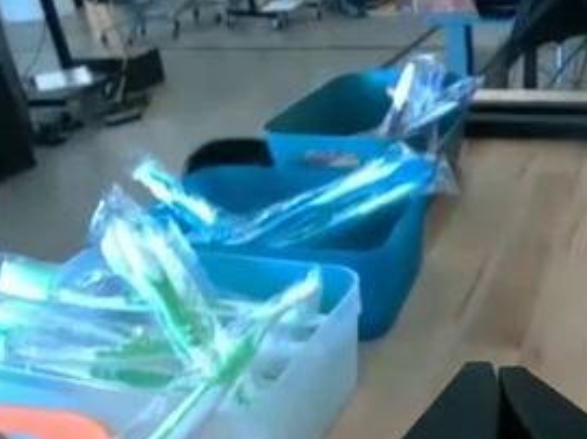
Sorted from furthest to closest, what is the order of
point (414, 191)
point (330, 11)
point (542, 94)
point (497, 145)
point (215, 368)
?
point (330, 11)
point (542, 94)
point (497, 145)
point (414, 191)
point (215, 368)

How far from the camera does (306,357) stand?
0.324 m

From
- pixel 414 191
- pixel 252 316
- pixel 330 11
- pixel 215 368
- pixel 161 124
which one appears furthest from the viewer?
pixel 330 11

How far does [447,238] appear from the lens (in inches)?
21.39

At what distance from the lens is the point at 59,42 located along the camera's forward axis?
175.62 inches

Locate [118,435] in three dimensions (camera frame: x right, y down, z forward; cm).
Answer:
(-6.2, 7.8, 26.0)

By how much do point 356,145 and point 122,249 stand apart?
0.668 feet

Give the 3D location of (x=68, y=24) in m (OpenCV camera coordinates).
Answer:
(-1.416, -1.247, 5.053)

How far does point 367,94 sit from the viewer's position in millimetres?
712

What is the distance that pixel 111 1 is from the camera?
204.40 inches

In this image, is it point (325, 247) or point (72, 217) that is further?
point (72, 217)

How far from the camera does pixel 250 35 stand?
5465 millimetres

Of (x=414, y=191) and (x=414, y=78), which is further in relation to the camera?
(x=414, y=78)

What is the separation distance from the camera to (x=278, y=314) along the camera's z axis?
35.3cm

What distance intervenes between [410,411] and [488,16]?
334 mm

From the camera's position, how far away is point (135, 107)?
438.7 cm

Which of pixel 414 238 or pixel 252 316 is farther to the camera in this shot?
pixel 414 238

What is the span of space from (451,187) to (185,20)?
5.361m

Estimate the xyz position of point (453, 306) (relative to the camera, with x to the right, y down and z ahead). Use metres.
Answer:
(0.107, 0.057, 0.456)

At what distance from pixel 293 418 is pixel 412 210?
18.9 cm

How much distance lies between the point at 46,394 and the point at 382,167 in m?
0.246

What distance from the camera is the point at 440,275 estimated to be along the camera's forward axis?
495mm

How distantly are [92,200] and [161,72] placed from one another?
1928mm
